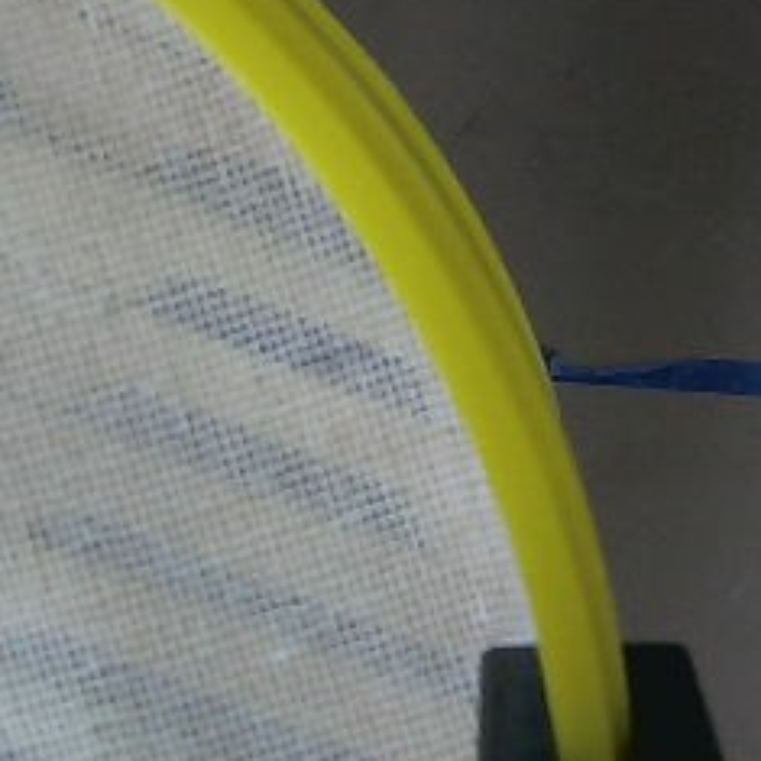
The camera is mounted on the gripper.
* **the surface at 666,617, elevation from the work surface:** 0.0 inches.
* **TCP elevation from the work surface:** 10.3 inches.
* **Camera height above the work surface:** 16.2 inches.
